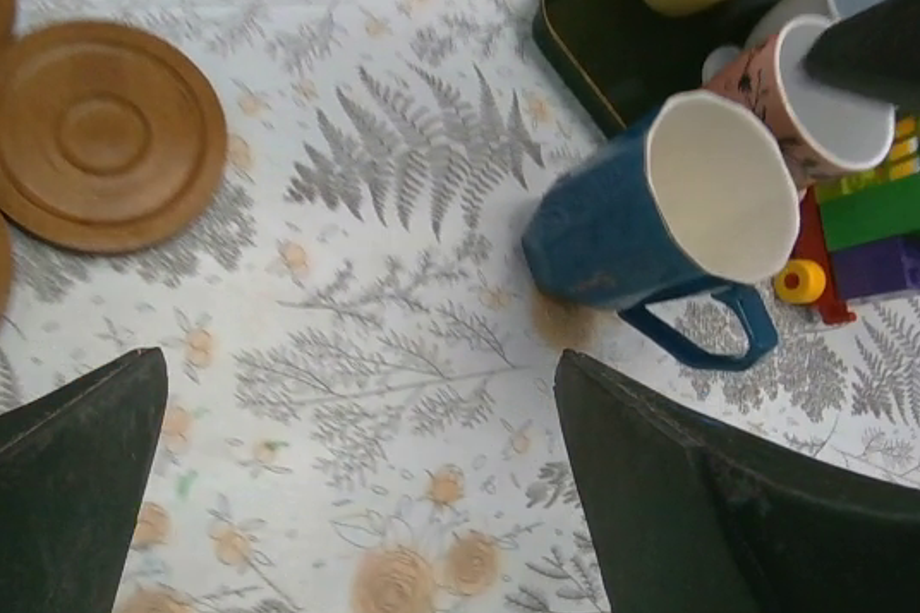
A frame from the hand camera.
Using clock directions with 12 straight ahead, is the blue cup nearer 9 o'clock or 3 o'clock for someone behind the camera facing the same way?
[A] 3 o'clock
[B] 9 o'clock
Answer: A
To put the blue cup dead centre, is aiming the camera a bit more to the left the correct fix?
[A] no
[B] yes
Answer: A
If I pad the canvas so the yellow wheel ends up centred, which side needs the extra padding, right or left?
[A] right
[B] left
Answer: A
If the robot was trying to centre the yellow wheel, did its aim overshoot to the right?
[A] yes
[B] no
Answer: B
Compared with the blue cup, does the yellow wheel have more room between it and the photo's bottom edge?
[A] no
[B] yes
Answer: A
Panning which way, left or right, would be a mistake if you want the reddish-brown coaster near (96, 134) centred in the shot?
[A] right
[B] left
Answer: A
